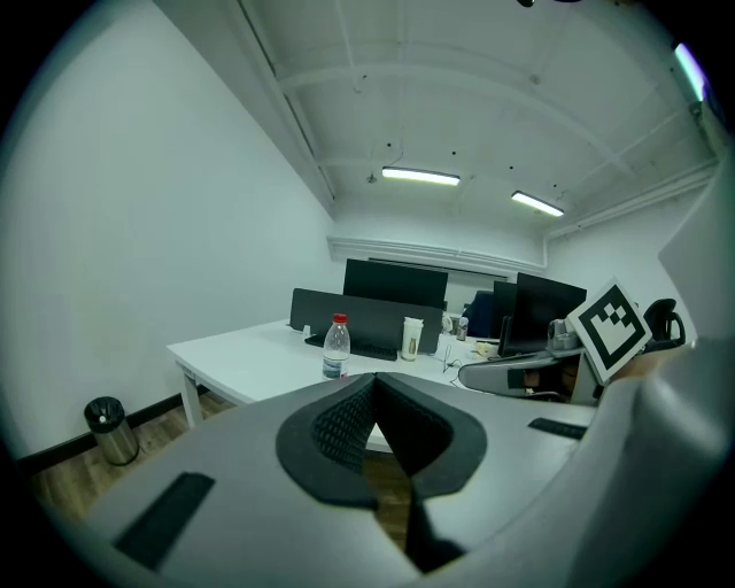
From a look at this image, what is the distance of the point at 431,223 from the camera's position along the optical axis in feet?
11.774

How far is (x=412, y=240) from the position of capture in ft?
11.836

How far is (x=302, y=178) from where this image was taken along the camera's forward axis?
2300mm

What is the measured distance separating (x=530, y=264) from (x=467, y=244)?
1561mm

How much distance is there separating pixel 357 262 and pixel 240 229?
1.217 metres

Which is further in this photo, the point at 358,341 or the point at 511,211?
the point at 511,211

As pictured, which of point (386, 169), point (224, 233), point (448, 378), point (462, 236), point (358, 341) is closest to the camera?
point (448, 378)

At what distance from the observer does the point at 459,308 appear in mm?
3751

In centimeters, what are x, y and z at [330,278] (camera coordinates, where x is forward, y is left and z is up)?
(383.9, 88.5, 30.0)

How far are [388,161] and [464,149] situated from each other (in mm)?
1272

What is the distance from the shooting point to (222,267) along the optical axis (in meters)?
1.193

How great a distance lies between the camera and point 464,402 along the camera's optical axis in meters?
0.068

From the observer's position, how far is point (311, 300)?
3.034 ft

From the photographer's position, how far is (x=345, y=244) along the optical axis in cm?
363.4

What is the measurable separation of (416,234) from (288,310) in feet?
9.592

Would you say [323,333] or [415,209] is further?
[415,209]

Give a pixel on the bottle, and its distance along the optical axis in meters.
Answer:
[335,348], 0.384 meters

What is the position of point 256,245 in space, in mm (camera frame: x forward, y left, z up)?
(1584, 1165, 482)
